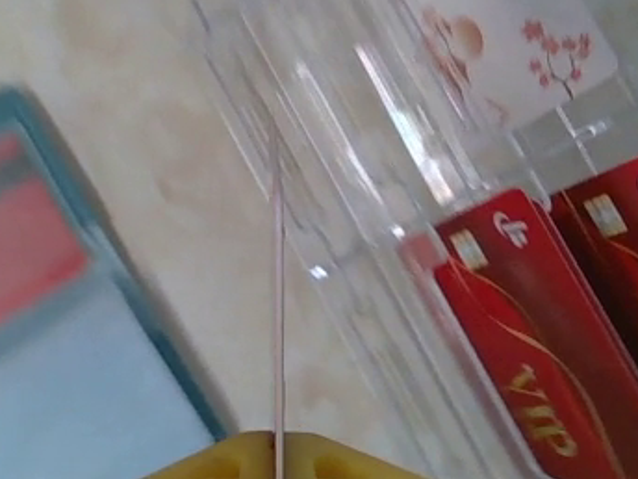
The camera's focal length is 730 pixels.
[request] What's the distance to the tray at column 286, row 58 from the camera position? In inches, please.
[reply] It's roughly 10.4 in from the lens.
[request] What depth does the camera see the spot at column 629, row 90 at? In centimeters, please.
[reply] 27.9 cm.
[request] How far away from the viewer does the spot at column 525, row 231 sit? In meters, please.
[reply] 0.199 m.
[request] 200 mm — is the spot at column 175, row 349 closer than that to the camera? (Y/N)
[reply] N.
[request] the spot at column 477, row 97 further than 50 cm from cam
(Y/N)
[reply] N.
